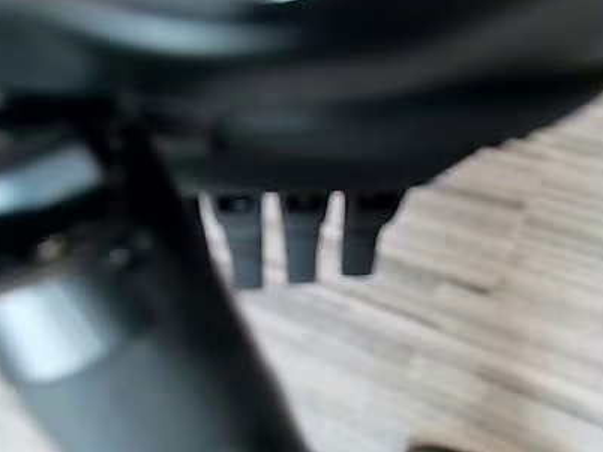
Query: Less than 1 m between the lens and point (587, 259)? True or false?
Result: true
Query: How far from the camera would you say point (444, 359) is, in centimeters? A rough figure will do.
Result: About 55 cm from the camera.
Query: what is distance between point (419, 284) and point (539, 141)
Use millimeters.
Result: Estimated: 234 mm.
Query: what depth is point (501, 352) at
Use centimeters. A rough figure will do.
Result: I'd say 53 cm.
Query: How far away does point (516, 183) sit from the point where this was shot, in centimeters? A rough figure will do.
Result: About 59 cm from the camera.
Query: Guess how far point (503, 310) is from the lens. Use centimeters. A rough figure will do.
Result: Point (503, 310) sits about 55 cm away.
